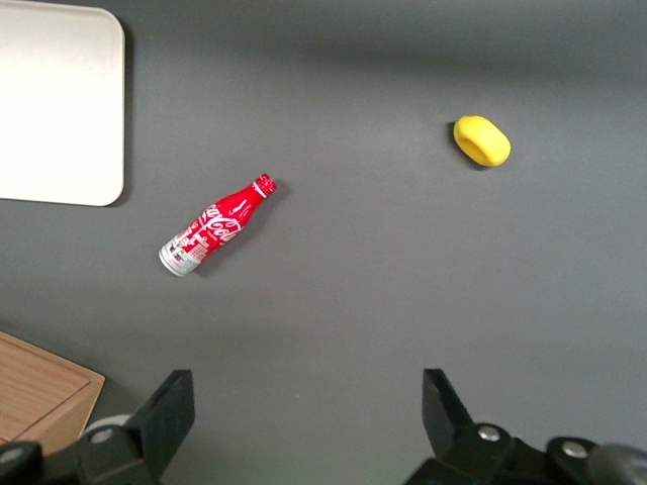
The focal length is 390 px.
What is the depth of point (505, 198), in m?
0.585
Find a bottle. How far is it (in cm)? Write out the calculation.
Location: (215, 228)
Edges: (166, 268), (272, 179)
Apparent size = sqrt((272 - 166)**2 + (268 - 179)**2) = 138 px
Physical size ~ 19.4 cm
Distance = focal length * physical size / apparent size = 390 * 19.4 / 138 = 54.8 cm
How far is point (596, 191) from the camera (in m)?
0.588
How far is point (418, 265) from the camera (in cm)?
59.3
